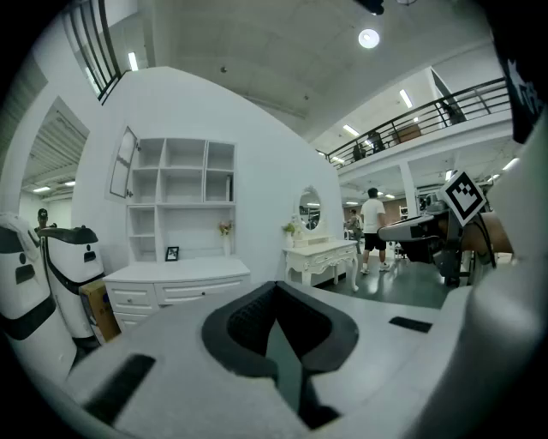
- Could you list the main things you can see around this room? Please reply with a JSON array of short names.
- ["white cabinet with shelves and drawers", "picture frame", "vases of flowers", "dressing table", "oval mirror", "people", "black and white square marker", "cardboard box", "balcony railing", "ceiling lights", "white and black machines"]
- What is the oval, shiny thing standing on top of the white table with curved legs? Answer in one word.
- Mirror
- Find the real distance, not the image one, between the table at pixel 180,272 and the vanity at pixel 320,254. Use a full sentence.
- Going straight from the table at pixel 180,272 to the vanity at pixel 320,254 covers 129 centimeters.
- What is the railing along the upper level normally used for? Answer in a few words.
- Keeping people from falling
